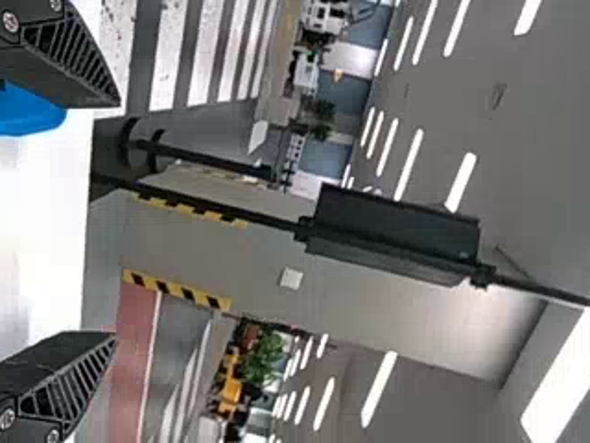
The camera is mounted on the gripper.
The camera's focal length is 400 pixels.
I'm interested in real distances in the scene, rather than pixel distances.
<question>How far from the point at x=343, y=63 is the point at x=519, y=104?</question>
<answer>1037 cm</answer>
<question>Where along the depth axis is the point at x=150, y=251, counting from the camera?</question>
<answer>266 cm</answer>
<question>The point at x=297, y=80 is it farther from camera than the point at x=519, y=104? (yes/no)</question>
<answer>yes</answer>
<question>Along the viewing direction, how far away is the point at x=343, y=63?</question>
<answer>1317 cm</answer>
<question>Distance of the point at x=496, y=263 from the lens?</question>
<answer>296 cm</answer>
